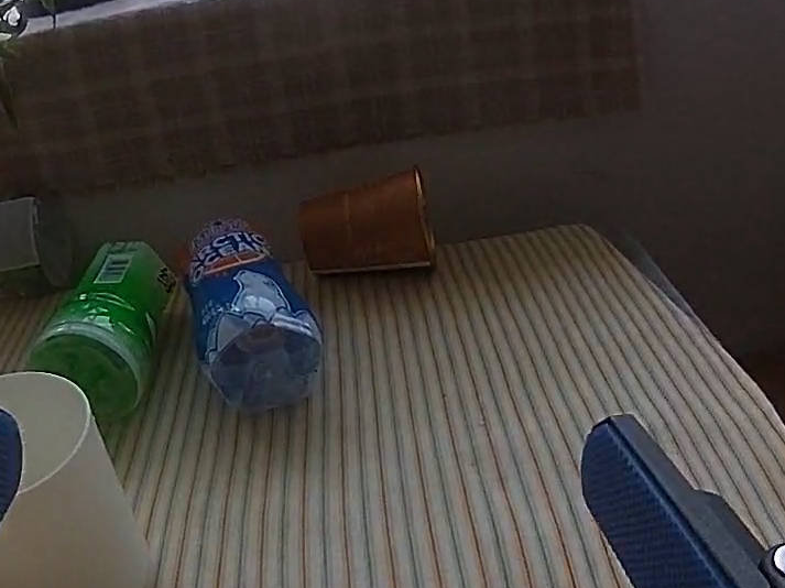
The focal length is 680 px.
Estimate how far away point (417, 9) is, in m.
0.49
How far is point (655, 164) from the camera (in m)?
0.55
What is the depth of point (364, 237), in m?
0.45
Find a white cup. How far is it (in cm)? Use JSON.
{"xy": [67, 557], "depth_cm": 22.0}
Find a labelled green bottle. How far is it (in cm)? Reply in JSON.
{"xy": [98, 339], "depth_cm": 34.4}
